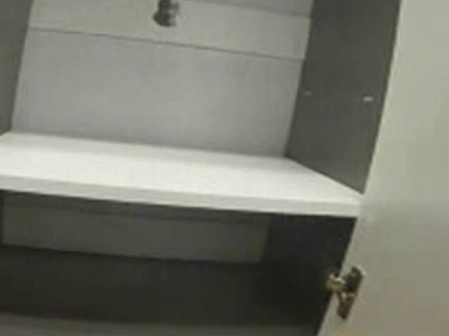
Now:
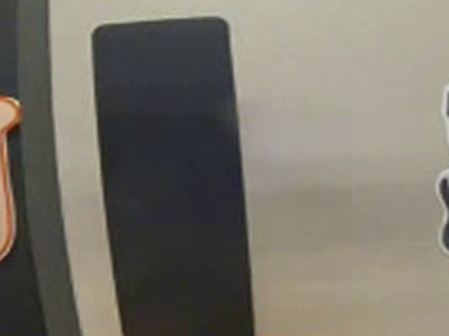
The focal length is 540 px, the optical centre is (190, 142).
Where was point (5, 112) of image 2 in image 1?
out of view
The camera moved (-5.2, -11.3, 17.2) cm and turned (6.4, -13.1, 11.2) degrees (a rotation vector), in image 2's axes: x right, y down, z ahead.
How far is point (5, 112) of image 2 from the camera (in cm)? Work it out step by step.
Match in image 1: out of view, so can't triangulate
Depth ≈ 76.0 cm
